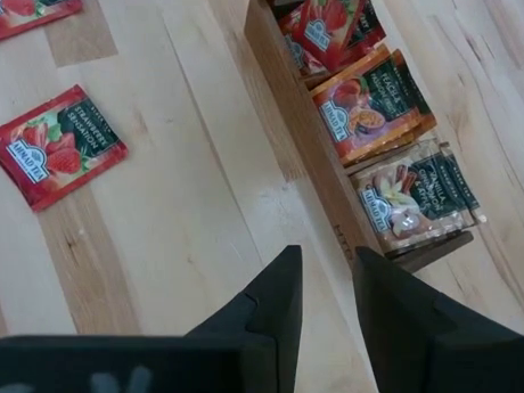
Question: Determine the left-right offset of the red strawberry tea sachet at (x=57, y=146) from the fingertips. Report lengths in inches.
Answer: Left: 7.1 inches

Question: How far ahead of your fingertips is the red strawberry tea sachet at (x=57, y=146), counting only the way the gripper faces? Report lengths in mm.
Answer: 162 millimeters

